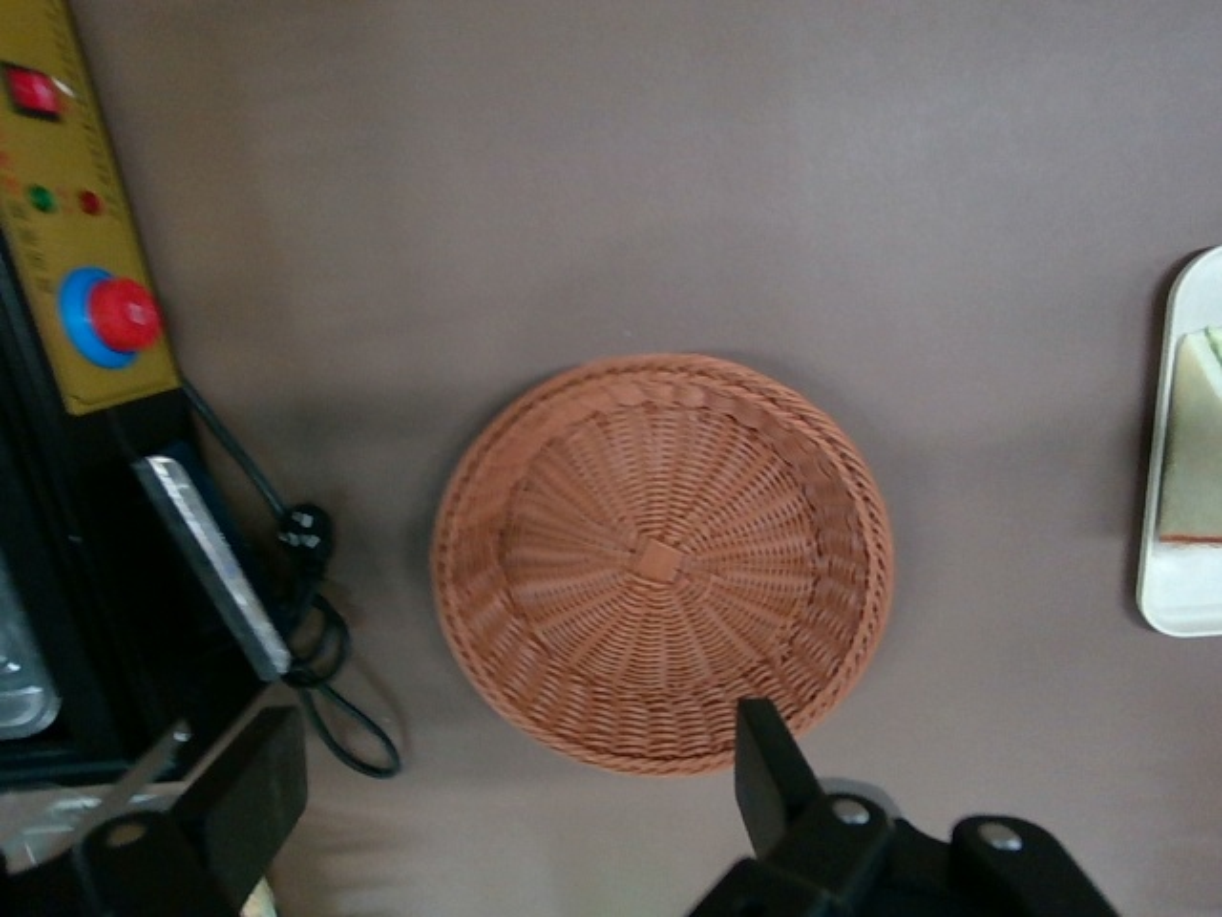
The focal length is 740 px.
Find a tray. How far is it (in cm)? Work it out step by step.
Pixel: (1163, 575)
Opposite edges: (1178, 277), (1178, 637)
Span in the image = 637 − 277 = 360 px
True span ≈ 24.6 cm
Depth = focal length × true span ÷ span in the image = 740 × 24.6 ÷ 360 = 50.6 cm
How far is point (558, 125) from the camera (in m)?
0.445
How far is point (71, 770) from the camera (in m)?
0.449
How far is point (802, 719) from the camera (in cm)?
49.2
